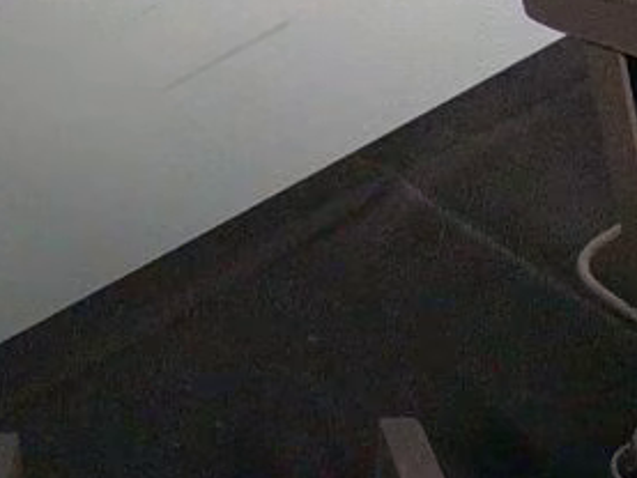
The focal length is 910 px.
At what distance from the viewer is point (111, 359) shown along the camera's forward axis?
39.4 centimetres

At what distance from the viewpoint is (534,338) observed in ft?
1.224

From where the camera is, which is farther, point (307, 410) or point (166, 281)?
point (166, 281)

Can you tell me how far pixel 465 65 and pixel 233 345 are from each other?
1.765 ft

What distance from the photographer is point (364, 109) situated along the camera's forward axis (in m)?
0.825

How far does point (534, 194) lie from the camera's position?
424 mm

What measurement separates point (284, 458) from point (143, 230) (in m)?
0.455

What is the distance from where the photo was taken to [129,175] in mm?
743

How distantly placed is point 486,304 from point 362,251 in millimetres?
59

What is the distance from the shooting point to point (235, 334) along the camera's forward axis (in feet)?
1.289

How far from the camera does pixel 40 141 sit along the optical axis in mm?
692

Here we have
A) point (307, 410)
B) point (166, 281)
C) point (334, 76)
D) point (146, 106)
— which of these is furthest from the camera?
point (334, 76)

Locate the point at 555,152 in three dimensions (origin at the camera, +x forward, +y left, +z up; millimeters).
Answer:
(439, -107, 41)

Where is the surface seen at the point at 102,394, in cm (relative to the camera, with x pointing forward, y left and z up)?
(38.4, 9.1, -6.5)

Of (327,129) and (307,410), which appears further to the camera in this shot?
(327,129)

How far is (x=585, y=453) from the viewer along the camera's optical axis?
341mm

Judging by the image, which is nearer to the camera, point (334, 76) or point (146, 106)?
point (146, 106)

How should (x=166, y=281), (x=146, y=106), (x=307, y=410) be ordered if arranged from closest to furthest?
1. (x=307, y=410)
2. (x=166, y=281)
3. (x=146, y=106)

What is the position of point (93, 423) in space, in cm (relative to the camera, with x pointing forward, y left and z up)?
(37.7, 9.3, -7.6)

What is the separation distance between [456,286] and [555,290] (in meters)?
0.038

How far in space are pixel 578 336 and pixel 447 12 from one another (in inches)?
20.00

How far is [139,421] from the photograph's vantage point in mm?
373

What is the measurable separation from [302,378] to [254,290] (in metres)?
0.051
